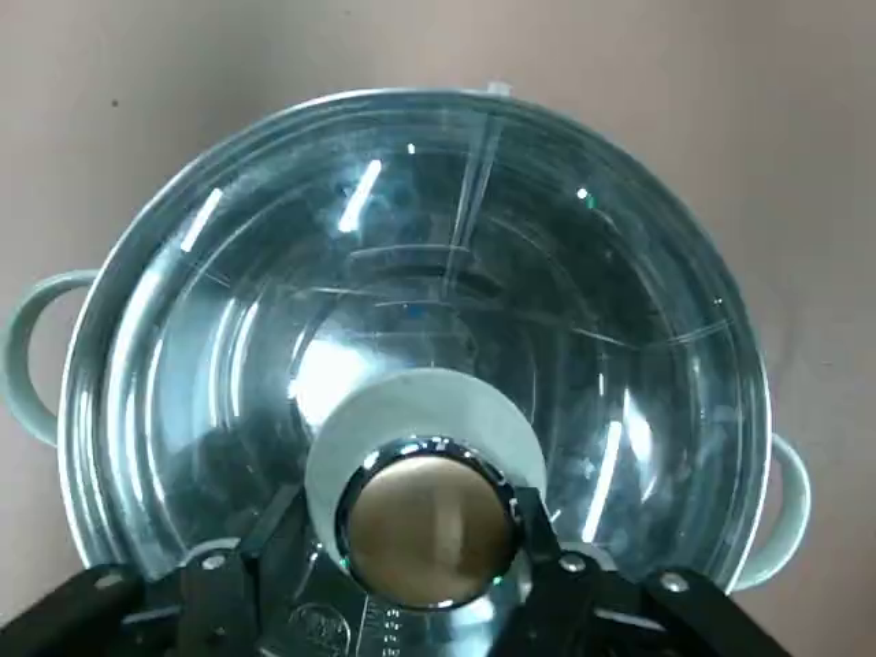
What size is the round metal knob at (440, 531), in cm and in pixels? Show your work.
Actual span ≈ 4.0 cm
Edges: (348, 531), (512, 531)
Span in the image = 512 - 348 = 164 px
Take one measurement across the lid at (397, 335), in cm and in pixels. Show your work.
Actual span ≈ 23.1 cm
Edges: (77, 331), (754, 341)
Span in the image = √((754 - 77)² + (341 - 331)²) = 677 px
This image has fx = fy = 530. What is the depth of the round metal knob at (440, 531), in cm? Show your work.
Depth = focal length × actual span / span in the image = 530 × 4.0 / 164 = 12.9 cm
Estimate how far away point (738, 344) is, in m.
0.185
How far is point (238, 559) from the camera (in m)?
0.106
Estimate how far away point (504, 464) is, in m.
0.142
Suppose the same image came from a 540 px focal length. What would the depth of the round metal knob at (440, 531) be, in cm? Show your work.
Depth = focal length × actual span / span in the image = 540 × 4.0 / 164 = 13.2 cm
